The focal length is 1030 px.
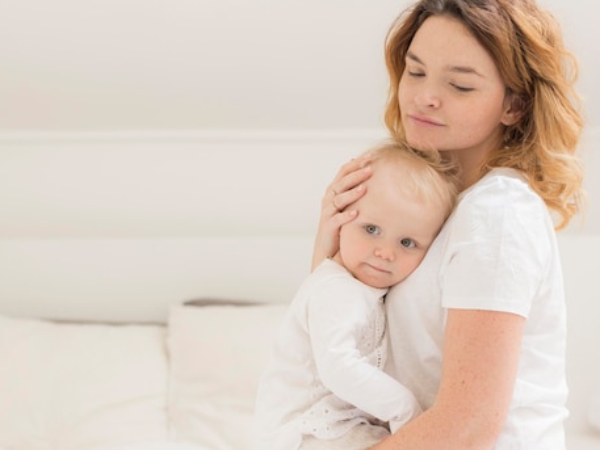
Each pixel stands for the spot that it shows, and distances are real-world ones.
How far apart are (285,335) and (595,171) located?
212 centimetres

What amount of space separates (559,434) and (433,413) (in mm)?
244

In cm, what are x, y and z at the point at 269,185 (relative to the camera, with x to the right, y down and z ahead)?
(-10, -12, 327)

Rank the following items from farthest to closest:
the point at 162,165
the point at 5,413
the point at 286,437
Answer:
the point at 162,165 → the point at 5,413 → the point at 286,437

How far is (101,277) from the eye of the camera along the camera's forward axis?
3141 millimetres

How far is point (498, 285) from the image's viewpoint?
4.25 feet

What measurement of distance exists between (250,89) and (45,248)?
2.58 ft

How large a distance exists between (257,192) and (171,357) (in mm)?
659

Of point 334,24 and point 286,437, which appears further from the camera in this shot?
point 334,24

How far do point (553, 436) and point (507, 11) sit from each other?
23.7 inches

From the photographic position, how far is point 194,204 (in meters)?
3.25

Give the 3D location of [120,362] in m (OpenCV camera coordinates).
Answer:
(-0.49, 0.38, 2.83)

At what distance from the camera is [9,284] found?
3121 mm

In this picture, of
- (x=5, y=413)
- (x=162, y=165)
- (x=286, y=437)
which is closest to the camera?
(x=286, y=437)

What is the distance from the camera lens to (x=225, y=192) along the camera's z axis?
3.25m

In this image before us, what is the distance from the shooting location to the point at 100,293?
10.3ft

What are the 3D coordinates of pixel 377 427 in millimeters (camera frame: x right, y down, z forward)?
(110, 287, 1468)

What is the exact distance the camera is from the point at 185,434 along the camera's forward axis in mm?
2722

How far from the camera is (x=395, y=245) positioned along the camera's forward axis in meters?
1.47

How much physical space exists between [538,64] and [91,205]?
6.64 feet

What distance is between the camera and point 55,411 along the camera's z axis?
2.75 m

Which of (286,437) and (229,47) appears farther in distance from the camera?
(229,47)

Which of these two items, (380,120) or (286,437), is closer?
(286,437)
